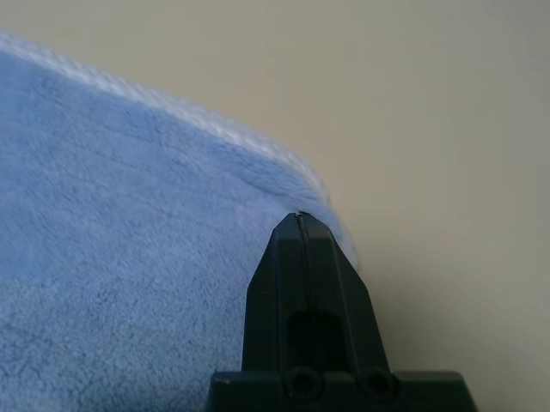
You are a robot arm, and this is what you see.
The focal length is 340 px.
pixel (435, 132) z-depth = 0.173 m
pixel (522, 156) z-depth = 0.178 m
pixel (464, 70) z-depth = 0.189 m
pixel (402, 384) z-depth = 0.062 m
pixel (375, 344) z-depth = 0.074 m
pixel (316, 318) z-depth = 0.081 m
